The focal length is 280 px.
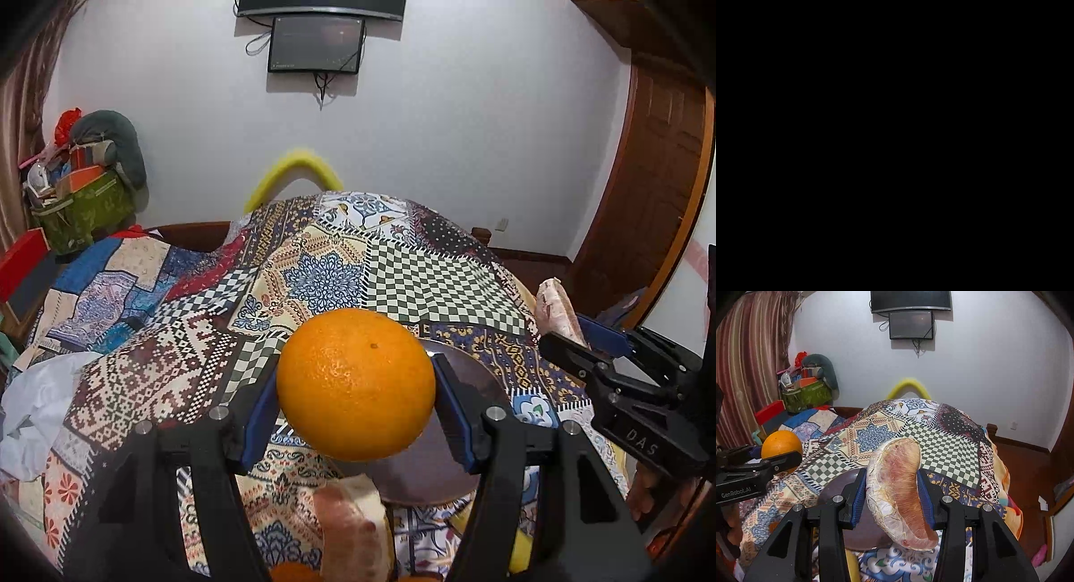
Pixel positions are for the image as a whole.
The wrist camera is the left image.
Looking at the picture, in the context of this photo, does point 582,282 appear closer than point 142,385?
No

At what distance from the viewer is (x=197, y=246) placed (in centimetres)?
72.9

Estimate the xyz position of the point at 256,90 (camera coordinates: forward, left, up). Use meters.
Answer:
(0.947, 0.465, 0.899)

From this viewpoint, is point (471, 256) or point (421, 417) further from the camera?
point (471, 256)

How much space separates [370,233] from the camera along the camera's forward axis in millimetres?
499

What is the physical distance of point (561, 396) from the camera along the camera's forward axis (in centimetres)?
27.2

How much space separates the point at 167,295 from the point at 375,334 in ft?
1.697

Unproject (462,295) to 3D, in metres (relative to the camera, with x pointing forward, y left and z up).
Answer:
(0.416, -0.164, -0.011)

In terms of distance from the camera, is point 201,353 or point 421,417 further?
point 201,353

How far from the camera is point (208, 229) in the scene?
28.29 inches

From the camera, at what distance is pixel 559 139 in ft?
3.886

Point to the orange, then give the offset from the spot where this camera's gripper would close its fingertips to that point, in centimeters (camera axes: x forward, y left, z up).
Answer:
[356,386], offset (-4.9, 0.1, 0.5)

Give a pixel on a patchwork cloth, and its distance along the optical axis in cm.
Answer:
(425, 274), 46.4 cm

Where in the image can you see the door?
(649, 180)

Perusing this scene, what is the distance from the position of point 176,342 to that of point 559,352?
344 mm

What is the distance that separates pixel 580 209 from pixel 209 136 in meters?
2.471

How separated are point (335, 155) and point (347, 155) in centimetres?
5.7

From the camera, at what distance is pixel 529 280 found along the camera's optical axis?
5.209 ft

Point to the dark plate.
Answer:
[483,386]

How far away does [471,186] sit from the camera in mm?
1399

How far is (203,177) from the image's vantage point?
1.160 m
